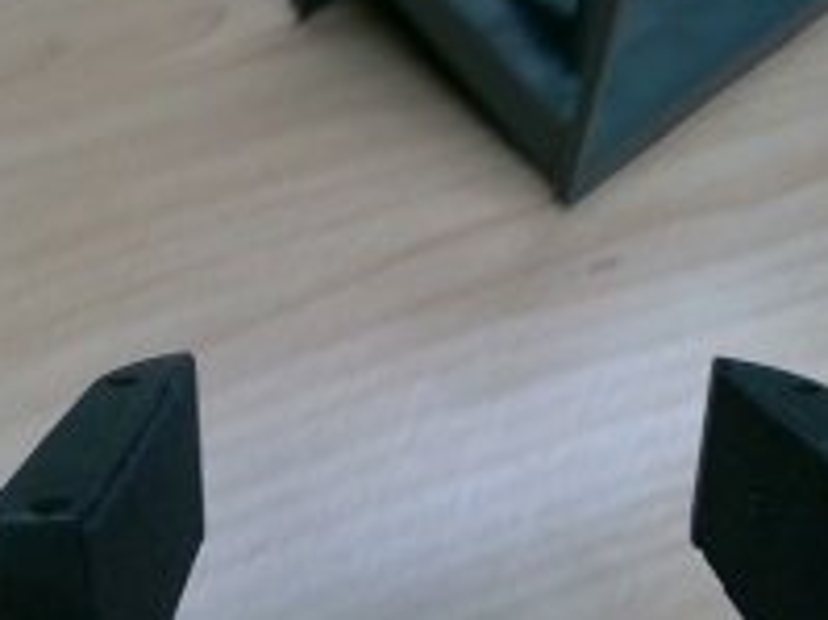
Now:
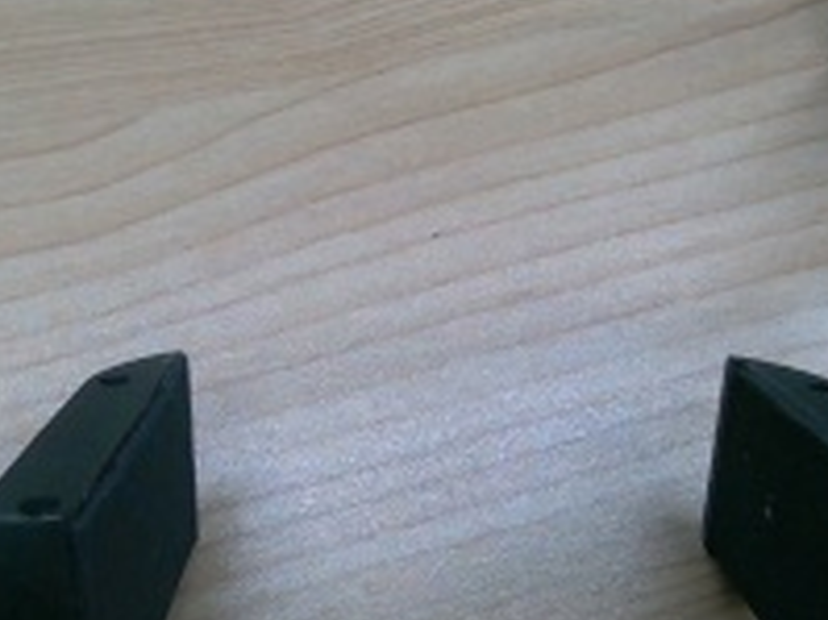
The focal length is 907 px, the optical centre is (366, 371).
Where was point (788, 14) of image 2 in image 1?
[390, 267]
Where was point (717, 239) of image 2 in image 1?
[315, 483]
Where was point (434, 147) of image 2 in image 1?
hidden
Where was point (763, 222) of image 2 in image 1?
[354, 463]
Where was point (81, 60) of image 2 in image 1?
out of view
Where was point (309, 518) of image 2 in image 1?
out of view
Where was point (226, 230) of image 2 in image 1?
out of view
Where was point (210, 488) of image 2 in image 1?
out of view
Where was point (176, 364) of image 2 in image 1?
on the gripper
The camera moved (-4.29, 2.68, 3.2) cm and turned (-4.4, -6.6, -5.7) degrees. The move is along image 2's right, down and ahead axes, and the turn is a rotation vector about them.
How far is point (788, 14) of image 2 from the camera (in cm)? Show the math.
Same point in image 1: (390, 267)
Lens distortion: small
With the camera's turn undone = (390, 267) rotated by (4.4, 6.6, 5.7) degrees = (510, 202)
Parallax in x = 510 - 788 = -278 px
Pixels from centre = 510 - 366 = 144 px
Depth = (focal length * move right - pixels from centre * move ahead) / parallax = (907 * (-4.29) - 144 * 3.2) / (-278) = (-3891.03 - 460.8) / (-278) = -4351.83 / (-278) = 15.7 cm
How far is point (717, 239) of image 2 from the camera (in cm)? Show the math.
Same point in image 1: (315, 483)
Lens distortion: small
With the camera's turn undone = (315, 483) rotated by (4.4, 6.6, 5.7) degrees = (412, 412)
Parallax in x = 412 - 717 = -305 px
Pixels from centre = 412 - 366 = 46 px
Depth = (focal length * move right - pixels from centre * move ahead) / parallax = (907 * (-4.29) - 46 * 3.2) / (-305) = (-3891.03 - 147.2) / (-305) = -4038.23 / (-305) = 13.2 cm
